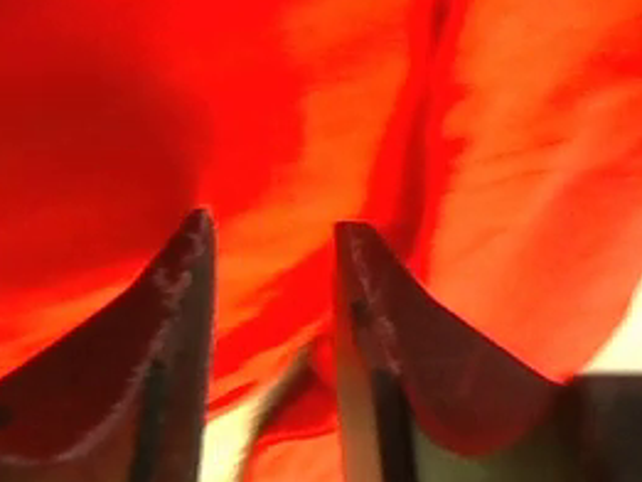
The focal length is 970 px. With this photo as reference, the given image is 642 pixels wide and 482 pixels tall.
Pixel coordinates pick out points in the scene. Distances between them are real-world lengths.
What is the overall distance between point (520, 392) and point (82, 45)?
0.067m

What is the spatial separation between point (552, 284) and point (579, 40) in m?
0.106

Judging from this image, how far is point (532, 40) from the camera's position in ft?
0.571

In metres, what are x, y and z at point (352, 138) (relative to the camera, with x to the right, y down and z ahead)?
(0.005, -0.017, 0.163)

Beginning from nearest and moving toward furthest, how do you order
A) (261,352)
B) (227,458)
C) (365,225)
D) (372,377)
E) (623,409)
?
(623,409) → (372,377) → (365,225) → (261,352) → (227,458)

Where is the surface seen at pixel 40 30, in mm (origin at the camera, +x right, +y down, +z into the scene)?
(-33, -25, 110)

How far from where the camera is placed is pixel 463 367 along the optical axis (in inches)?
3.52

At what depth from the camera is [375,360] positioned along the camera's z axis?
96mm

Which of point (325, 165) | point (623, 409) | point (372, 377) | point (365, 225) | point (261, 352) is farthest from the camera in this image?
point (261, 352)

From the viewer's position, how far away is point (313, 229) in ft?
0.575

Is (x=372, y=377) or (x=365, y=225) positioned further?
(x=365, y=225)

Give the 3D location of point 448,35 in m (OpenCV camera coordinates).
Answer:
(0.021, -0.034, 0.158)

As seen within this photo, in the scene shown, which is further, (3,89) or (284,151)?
(284,151)

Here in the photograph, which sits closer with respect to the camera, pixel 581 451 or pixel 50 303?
pixel 581 451

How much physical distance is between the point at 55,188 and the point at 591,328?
24.1cm

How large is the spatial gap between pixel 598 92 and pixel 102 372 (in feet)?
0.484

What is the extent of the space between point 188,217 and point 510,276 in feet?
0.409

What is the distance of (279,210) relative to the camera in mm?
164

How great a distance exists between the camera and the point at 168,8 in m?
0.119

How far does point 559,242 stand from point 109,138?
0.522 feet

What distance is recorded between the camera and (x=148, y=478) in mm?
88

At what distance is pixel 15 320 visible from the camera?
5.68 inches

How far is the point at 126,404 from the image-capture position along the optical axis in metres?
0.079
